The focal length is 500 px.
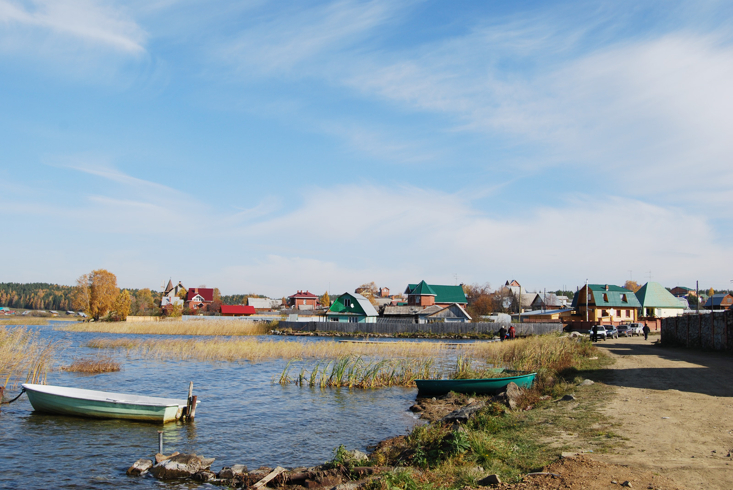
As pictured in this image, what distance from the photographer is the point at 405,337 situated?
7631 centimetres

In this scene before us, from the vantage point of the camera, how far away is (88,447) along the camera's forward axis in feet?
48.3

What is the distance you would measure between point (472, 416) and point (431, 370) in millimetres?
14755

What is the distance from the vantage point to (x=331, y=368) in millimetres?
31328

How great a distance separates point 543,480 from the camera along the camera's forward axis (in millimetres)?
8664

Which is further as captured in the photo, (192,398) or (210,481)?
(192,398)

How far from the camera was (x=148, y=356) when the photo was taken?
38.2 m

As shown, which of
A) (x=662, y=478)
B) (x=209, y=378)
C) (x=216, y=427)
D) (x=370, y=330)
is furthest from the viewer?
(x=370, y=330)

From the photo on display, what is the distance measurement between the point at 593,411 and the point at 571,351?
17.2 m

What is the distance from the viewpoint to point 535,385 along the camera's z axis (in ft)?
70.0

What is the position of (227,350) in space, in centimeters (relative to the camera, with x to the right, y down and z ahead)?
(-1076, 816, 3872)

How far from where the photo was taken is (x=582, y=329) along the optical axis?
7225cm

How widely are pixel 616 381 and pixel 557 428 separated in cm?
921

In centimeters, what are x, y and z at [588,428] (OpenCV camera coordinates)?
(563, 465, 1272)

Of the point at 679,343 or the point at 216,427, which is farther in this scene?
the point at 679,343

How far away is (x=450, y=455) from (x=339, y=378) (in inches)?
625

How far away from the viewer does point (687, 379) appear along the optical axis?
20234 millimetres

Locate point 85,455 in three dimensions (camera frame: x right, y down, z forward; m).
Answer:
(-7.85, 5.88, 14.03)

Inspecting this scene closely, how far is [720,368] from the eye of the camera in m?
23.3

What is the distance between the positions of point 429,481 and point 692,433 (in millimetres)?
6818

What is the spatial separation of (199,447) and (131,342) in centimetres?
3607

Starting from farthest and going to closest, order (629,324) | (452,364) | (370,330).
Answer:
1. (370,330)
2. (629,324)
3. (452,364)

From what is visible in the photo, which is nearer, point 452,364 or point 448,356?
point 452,364
